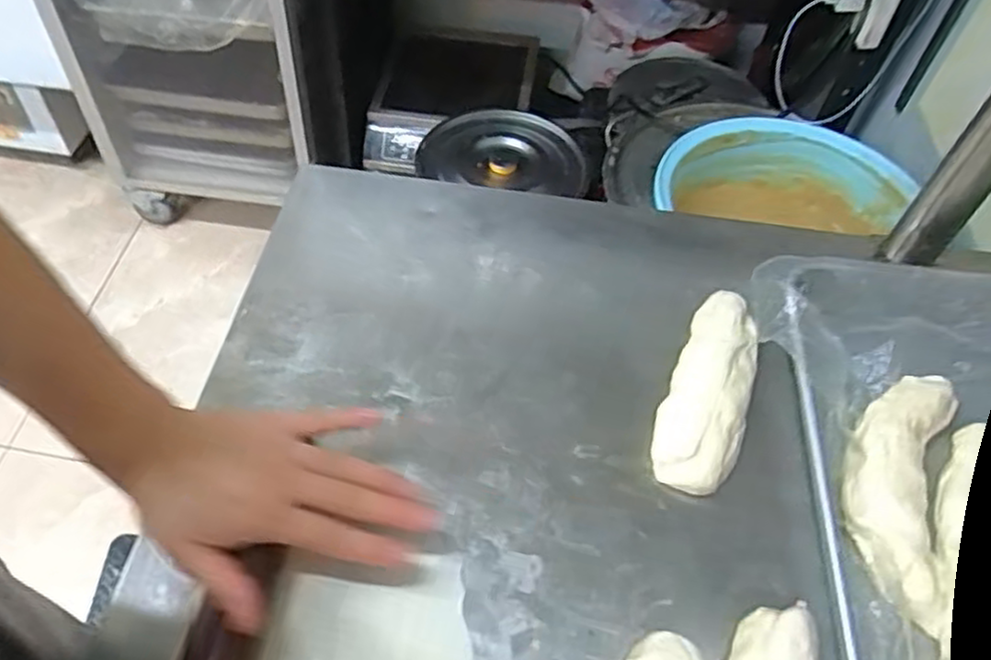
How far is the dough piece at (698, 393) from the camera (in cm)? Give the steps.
Edge pixels: (727, 290), (682, 493)
Actual size ≈ 14.4 cm
Size in pixels = √((727 - 682)² + (493 - 290)²) = 208 px
Focal length ≈ 730 px
Depth = focal length × actual size / size in pixels = 730 × 14.4 / 208 = 50.5 cm
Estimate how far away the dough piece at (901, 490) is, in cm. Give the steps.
Edge pixels: (936, 375), (914, 624)
Actual size ≈ 15.8 cm
Size in pixels = √((936 - 914)² + (624 - 375)²) = 250 px
Depth = focal length × actual size / size in pixels = 730 × 15.8 / 250 = 46.1 cm
